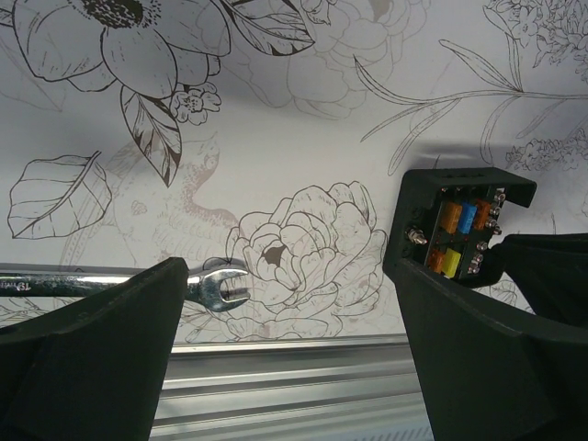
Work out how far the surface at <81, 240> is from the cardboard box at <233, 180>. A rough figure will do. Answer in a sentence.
I can't spot any cardboard box.

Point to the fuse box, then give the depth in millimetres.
<459, 230>, 239 millimetres

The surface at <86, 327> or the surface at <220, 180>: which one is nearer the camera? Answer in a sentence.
Of the surface at <86, 327> and the surface at <220, 180>, the shallower in depth is the surface at <86, 327>.

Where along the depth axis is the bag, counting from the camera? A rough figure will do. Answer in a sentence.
The camera can't see the bag from here.

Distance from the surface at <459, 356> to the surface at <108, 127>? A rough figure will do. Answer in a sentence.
A string stretched from the surface at <108, 127> to the surface at <459, 356> would measure 172 millimetres.

